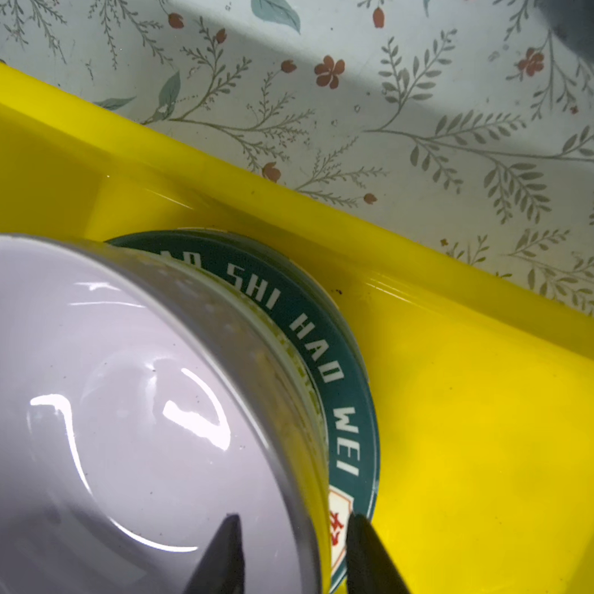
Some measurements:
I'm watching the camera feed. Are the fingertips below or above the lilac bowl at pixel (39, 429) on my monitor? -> below
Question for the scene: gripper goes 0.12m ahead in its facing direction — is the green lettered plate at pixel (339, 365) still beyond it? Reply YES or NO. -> NO
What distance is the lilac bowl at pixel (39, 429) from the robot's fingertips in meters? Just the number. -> 0.104
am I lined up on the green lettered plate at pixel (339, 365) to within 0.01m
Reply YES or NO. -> NO
